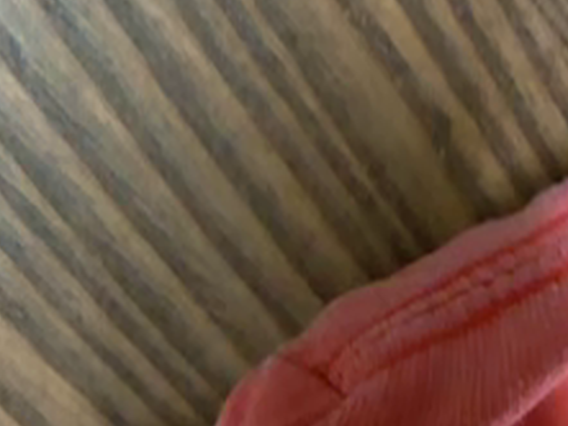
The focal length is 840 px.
The scene depth at point (322,178) is 12cm.
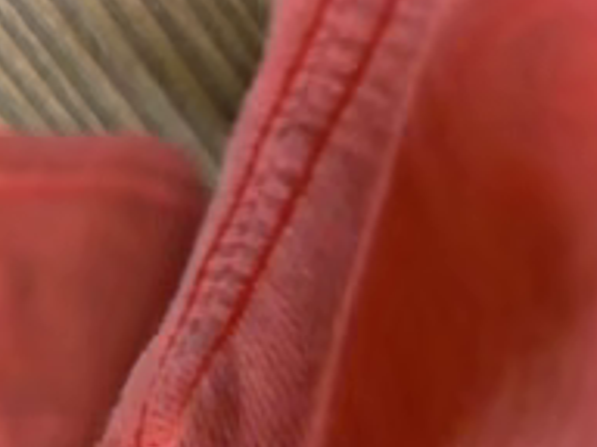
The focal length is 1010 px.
The scene depth at point (88,7) is 19cm.
